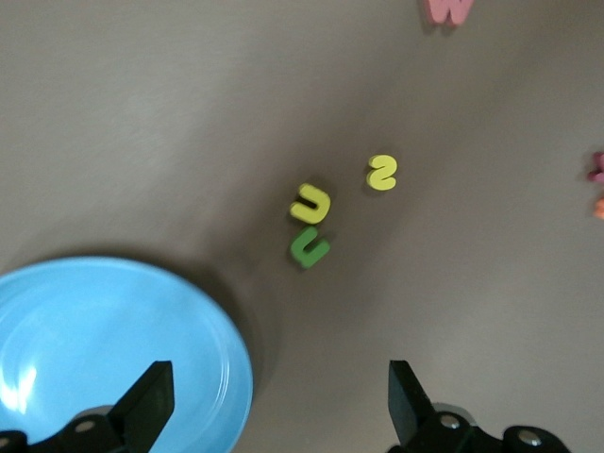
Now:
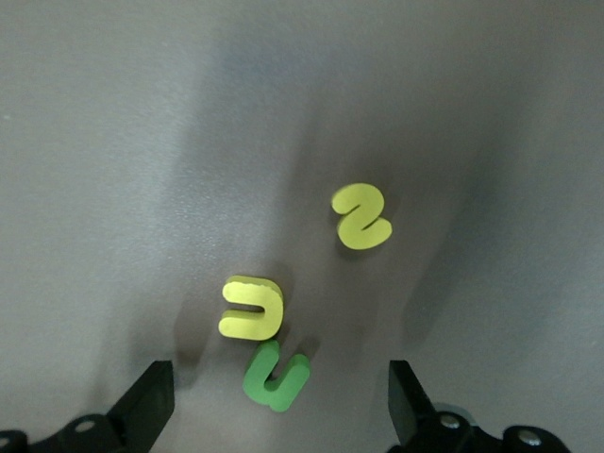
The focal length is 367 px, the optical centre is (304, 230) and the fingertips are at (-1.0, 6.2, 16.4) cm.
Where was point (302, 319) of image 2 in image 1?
[332, 219]
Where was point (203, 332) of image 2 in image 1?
[276, 210]
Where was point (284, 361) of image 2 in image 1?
[316, 239]
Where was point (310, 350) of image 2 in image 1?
[330, 238]
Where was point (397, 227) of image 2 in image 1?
[399, 184]
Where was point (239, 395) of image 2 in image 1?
[284, 253]
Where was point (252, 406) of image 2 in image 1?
[289, 261]
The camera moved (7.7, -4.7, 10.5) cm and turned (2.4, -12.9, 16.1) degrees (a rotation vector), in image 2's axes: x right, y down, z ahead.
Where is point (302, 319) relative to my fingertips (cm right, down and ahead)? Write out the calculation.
Match in image 1: (332, 219)
Lens distortion: small
Without the rotation = (332, 219) rotated by (-2.4, 12.9, -16.1) degrees = (415, 215)
Parallax in x = 415 - 302 = 113 px
Pixels from centre = 415 - 304 = 111 px
Depth = (focal length · move right - pixels from centre · move ahead) / parallax = (367 · 7.7 - 111 · 10.5) / 113 = (2825.9 - 1165.5) / 113 = 1660.4 / 113 = 14.7 cm
Right of the camera = (x - centre x) · depth / focal length = (302 - 304) · 14.7 / 367 = -0.1 cm
Down from the camera = (y - centre y) · depth / focal length = (319 - 230) · 14.7 / 367 = 3.6 cm
Offset = (right, down, depth) - fingertips = (-0.1, 3.6, 14.7) - (-1.0, 6.2, 16.4) = (0.9, -2.6, -1.7) cm
Between the fingers? no
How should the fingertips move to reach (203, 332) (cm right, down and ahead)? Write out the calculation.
Match in image 1: (276, 210)
Lens distortion: small
Without the rotation = (276, 210) rotated by (-2.4, 12.9, -16.1) degrees = (356, 222)
Parallax in x = 356 - 203 = 153 px
Pixels from centre = 356 - 304 = 52 px
Depth = (focal length · move right - pixels from centre · move ahead) / parallax = (367 · 7.7 - 52 · 10.5) / 153 = (2825.9 - 546) / 153 = 2279.9 / 153 = 14.9 cm
Right of the camera = (x - centre x) · depth / focal length = (203 - 304) · 14.9 / 367 = -4.1 cm
Down from the camera = (y - centre y) · depth / focal length = (332 - 230) · 14.9 / 367 = 4.1 cm
Offset = (right, down, depth) - fingertips = (-4.1, 4.1, 14.9) - (-1.0, 6.2, 16.4) = (-3.1, -2.1, -1.5) cm
Between the fingers? no
